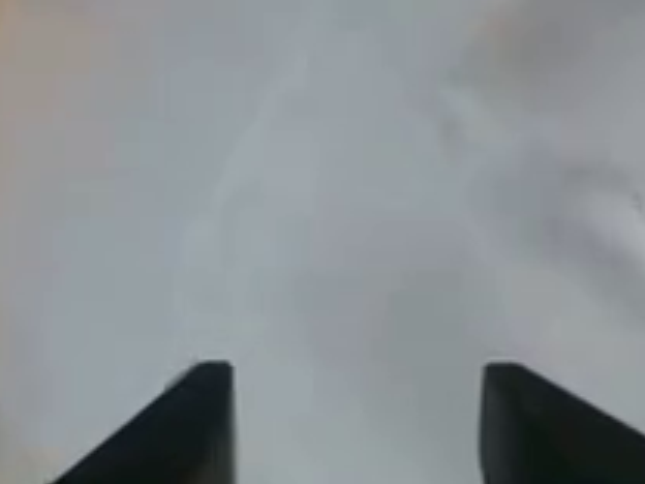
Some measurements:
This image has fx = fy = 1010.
The estimated depth of pixel (x=162, y=228) from the camera is 34.9 centimetres.
The camera sees pixel (x=137, y=131) at a depth of 35.7 centimetres.
From where the picture was taken, pixel (x=485, y=10) is about 27.1 centimetres away.
The estimated depth of pixel (x=606, y=336) from the camera is 25.2 centimetres.
